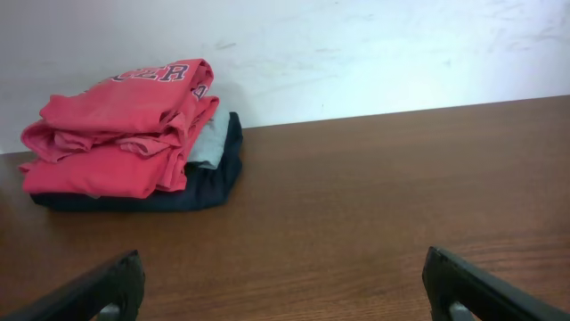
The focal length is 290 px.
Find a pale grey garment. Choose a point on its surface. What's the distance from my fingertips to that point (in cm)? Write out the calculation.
Where the fingertips would meet: pixel (282, 263), depth ≈ 9.5 cm
Pale grey garment: pixel (207, 152), depth ≈ 40.8 cm
Forward = object depth - fingertip depth = 40.8 - 9.5 = 31.3 cm
Right of the fingertips ≈ -10.9 cm
Down from the fingertips ≈ -4.7 cm
Straight-line distance = √(forward² + right² + down²) = √(31.3² + (-10.9)² + (-4.7)²) = 33.5 cm
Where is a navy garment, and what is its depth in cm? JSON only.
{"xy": [205, 194], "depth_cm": 38.6}
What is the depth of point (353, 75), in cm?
59.3
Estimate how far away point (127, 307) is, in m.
0.085
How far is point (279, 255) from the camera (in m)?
0.315
